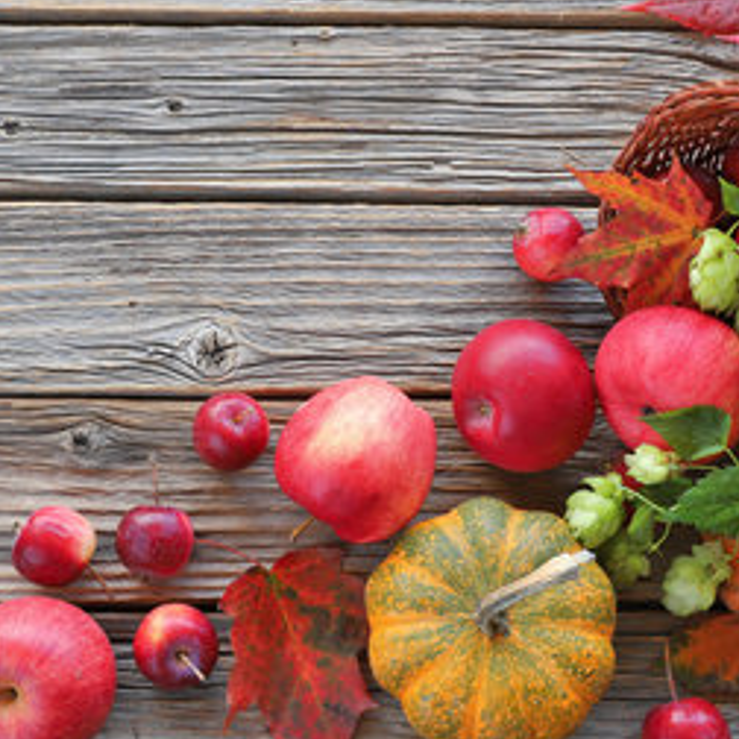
<question>Where along the depth axis is the small crab apple located at 684,737, counting from the camera, in centimetres? Just the number.</question>
<answer>67.5</answer>
<question>Before I do anything, I need to know how wide the green and orange squash is. Report lengths in centimetres. Just the number.</question>
<answer>9.6</answer>
<question>i need the depth for the green and orange squash
Report lengths in centimetres. Just the number.</question>
<answer>65.2</answer>
